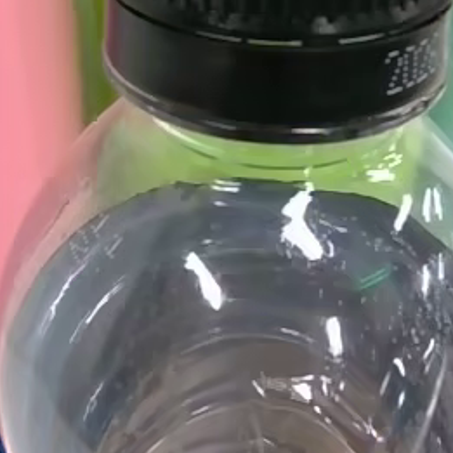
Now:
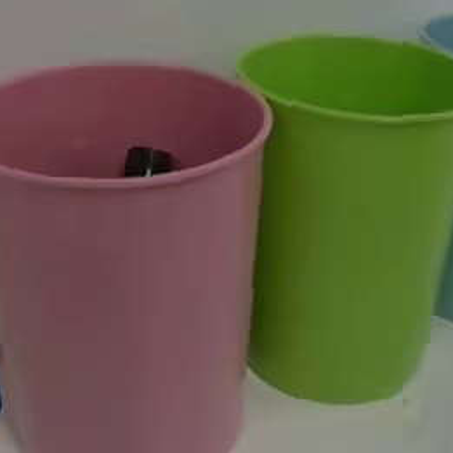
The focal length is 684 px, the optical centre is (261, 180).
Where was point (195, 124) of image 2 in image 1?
out of view
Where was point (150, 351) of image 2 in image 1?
out of view
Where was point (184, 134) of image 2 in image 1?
out of view
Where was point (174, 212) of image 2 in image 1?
out of view
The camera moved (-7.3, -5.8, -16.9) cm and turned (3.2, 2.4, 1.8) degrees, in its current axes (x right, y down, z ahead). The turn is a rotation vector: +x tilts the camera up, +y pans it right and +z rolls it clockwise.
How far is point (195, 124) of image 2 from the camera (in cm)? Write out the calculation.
Same point in image 1: out of view, so can't triangulate
Depth by eye ≈ 43.6 cm
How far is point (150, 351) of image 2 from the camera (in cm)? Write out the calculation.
Same point in image 1: out of view, so can't triangulate
Depth by eye ≈ 35.0 cm
